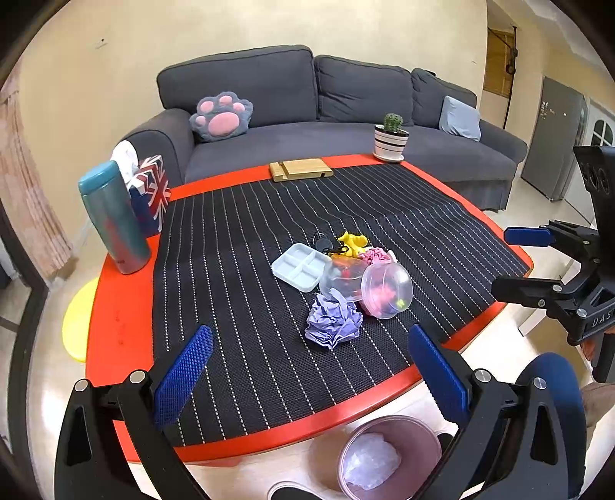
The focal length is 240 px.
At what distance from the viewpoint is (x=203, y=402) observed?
0.169 m

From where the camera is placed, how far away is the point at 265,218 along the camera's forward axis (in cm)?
36.8

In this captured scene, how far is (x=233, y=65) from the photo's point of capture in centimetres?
75.4

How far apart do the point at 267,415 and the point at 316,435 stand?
4.6 centimetres

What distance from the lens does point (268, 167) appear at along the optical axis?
0.528m

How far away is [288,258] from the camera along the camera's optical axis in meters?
0.285

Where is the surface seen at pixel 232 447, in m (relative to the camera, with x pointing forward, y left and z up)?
(0.142, 0.064, -0.154)

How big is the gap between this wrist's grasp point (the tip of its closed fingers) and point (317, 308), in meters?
0.084

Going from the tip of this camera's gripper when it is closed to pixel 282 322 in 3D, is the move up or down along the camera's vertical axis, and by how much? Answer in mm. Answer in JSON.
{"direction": "down", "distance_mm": 29}

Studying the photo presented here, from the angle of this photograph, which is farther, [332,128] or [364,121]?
[364,121]

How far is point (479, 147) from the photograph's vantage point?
1095mm

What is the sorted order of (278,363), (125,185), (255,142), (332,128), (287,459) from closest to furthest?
(278,363)
(125,185)
(287,459)
(255,142)
(332,128)

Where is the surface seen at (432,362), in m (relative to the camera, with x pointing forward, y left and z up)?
(0.082, -0.051, -0.042)

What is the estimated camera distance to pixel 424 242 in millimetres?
334

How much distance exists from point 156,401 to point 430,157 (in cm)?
111.8

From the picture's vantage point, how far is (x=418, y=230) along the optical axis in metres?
0.355

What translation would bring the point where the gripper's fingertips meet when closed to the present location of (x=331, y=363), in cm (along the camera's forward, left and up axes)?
(7.3, -2.0, -6.0)

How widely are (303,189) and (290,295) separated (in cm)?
25.1

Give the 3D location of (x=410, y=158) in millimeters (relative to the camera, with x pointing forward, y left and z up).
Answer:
(836, -408, 417)

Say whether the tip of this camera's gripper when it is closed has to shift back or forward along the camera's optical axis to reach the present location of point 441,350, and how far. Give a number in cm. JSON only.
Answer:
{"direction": "back", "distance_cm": 4.9}

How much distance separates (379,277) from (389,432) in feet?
1.558

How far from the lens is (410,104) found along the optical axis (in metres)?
1.147

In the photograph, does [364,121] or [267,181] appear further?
[364,121]

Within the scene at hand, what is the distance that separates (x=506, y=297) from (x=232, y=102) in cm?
110.8

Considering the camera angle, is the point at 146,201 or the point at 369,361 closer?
the point at 369,361

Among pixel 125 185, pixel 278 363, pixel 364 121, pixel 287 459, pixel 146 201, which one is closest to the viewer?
pixel 278 363

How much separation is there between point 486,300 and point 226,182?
0.521 metres
